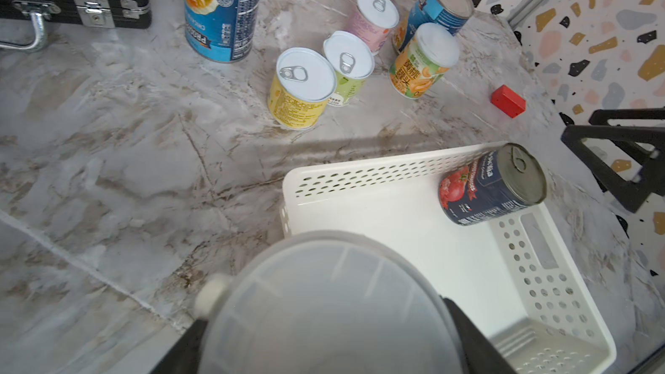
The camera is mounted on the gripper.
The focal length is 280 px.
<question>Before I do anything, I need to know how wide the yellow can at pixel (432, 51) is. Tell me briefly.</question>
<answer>Roughly 7.2 centimeters.</answer>
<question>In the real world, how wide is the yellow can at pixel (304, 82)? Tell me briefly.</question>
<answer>My estimate is 6.6 centimeters.</answer>
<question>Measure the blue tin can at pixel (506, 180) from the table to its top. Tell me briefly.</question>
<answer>I'd say 10.9 centimeters.</answer>
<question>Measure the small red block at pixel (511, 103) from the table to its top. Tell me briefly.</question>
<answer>It's 3.0 centimeters tall.</answer>
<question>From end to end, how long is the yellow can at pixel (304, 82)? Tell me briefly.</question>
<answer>Around 9.4 centimeters long.</answer>
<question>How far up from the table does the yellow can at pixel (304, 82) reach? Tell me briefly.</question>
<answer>It's 6.1 centimeters tall.</answer>
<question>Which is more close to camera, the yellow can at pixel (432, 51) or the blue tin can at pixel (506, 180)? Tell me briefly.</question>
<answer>The blue tin can, it seems.</answer>
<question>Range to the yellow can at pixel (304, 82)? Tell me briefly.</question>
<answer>About 33.0 centimeters.</answer>
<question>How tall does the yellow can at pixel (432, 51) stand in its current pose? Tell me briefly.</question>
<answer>It's 8.7 centimeters tall.</answer>
